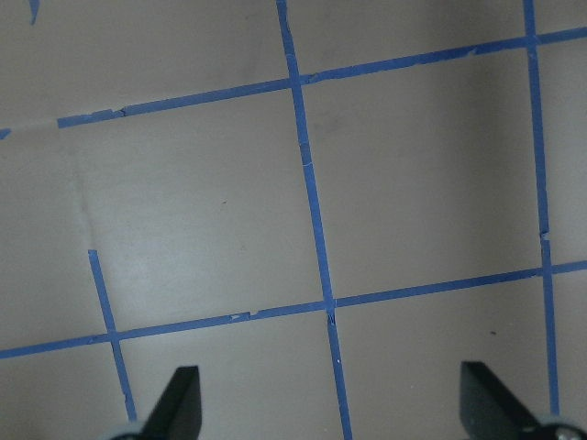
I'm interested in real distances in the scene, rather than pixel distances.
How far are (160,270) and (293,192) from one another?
169mm

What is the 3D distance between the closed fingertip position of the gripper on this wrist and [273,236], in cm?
30.5

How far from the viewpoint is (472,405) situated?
13.5 cm

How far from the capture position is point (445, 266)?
1.520 feet

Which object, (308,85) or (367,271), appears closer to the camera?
(308,85)

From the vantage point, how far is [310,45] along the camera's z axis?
0.426 meters

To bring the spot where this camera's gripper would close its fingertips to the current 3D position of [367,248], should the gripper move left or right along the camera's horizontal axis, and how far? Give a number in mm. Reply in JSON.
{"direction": "right", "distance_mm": 66}

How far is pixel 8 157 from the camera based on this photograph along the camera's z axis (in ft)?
1.476

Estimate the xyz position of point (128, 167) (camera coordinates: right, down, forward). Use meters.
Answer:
(-0.176, -0.056, 0.450)

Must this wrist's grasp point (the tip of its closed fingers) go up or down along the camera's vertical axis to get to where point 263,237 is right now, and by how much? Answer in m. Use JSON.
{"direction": "up", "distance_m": 0.038}

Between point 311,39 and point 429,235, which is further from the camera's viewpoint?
point 429,235

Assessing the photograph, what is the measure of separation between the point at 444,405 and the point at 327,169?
0.999 ft

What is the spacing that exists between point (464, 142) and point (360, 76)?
12.7 centimetres

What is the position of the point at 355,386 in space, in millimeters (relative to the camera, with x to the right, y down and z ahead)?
(69, 191, 490)

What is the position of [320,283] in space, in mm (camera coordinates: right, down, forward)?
(28, 70, 469)

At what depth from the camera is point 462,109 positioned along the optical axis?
1.424ft

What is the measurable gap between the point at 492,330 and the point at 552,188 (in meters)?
0.167

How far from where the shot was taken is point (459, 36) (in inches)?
16.61

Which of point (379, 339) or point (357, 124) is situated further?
point (379, 339)

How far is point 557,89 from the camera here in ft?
1.407

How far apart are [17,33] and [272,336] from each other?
0.413 metres

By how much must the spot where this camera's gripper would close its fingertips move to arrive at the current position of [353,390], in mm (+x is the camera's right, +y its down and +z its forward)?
(55, 138, 330)

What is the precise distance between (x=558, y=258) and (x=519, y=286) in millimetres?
50

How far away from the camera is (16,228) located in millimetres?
463

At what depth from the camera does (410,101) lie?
433mm
